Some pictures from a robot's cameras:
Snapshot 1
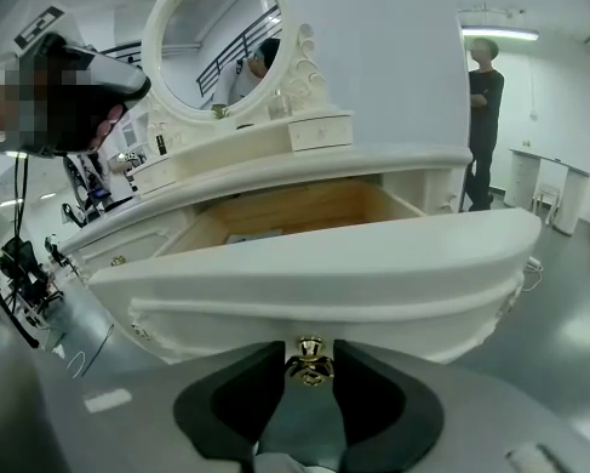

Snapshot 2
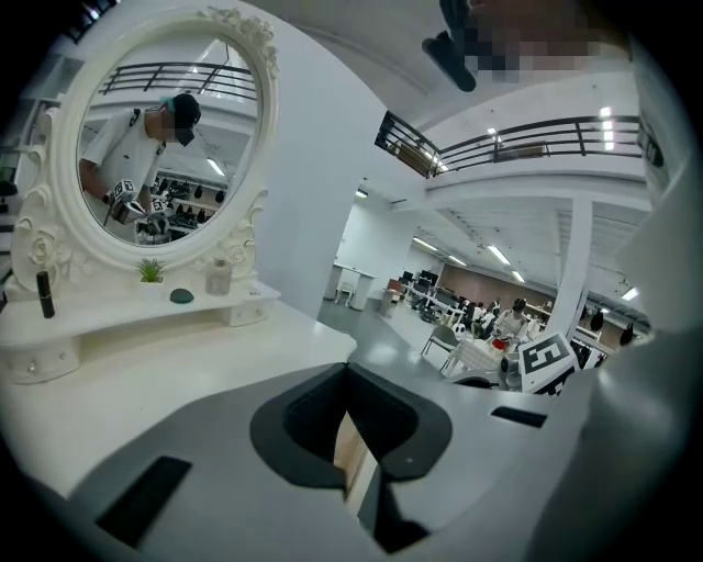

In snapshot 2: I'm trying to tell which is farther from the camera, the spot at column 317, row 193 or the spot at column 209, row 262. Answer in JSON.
{"result": "spot at column 317, row 193"}
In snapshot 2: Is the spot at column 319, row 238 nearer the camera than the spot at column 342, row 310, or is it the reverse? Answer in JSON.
{"result": "spot at column 319, row 238"}
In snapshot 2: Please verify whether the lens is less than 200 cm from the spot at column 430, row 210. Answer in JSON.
{"result": false}
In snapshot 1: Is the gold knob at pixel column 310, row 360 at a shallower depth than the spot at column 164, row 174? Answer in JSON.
{"result": true}
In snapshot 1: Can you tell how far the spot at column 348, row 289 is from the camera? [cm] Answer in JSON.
{"result_cm": 8.7}
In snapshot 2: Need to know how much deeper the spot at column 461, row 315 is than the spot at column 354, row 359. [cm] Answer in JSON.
{"result_cm": 281.1}
